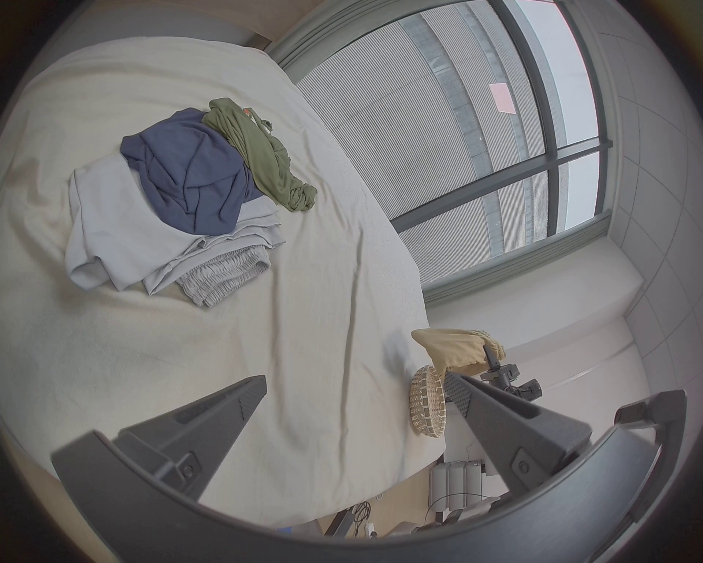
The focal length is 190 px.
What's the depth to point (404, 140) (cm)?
118.9
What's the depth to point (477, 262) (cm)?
184.5
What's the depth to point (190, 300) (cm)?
17.9
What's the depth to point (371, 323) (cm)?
54.1
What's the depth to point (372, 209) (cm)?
102.8
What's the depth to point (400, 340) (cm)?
68.3
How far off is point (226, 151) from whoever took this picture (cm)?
22.9
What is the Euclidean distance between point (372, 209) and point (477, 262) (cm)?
152.5
